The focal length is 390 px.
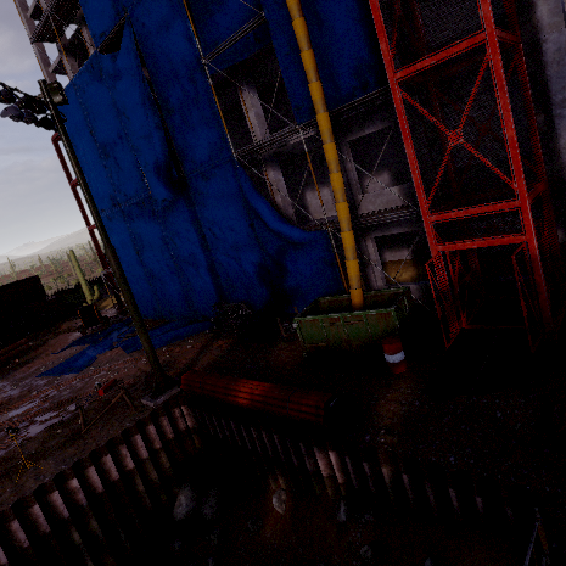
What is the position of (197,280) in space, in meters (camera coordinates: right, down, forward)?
(-4.79, -0.20, 22.82)

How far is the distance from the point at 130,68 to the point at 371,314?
56.6ft

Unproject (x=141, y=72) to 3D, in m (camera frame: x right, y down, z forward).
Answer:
(-6.81, -10.27, 18.93)

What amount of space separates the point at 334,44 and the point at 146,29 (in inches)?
418

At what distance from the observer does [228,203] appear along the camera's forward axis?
1844 cm

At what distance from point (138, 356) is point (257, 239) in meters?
9.17

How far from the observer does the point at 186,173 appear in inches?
777

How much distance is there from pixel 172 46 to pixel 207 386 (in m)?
14.5

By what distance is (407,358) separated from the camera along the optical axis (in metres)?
11.8

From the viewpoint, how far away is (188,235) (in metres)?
21.8

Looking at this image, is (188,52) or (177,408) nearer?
(177,408)

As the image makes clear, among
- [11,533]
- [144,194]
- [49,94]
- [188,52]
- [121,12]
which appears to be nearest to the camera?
[11,533]

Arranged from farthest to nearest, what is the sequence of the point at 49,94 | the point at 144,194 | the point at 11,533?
the point at 144,194 > the point at 49,94 > the point at 11,533

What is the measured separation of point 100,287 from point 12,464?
38.6 m

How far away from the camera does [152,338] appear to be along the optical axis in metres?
22.6

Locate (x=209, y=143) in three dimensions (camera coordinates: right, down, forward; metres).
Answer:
(-3.29, -6.41, 17.71)

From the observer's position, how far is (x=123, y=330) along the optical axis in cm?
2793

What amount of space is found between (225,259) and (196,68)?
885 centimetres

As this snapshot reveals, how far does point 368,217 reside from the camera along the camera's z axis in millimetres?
14214

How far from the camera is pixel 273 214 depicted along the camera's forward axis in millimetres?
16170

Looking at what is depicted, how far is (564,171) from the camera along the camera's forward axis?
10386 millimetres

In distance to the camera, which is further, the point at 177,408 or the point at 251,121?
the point at 251,121
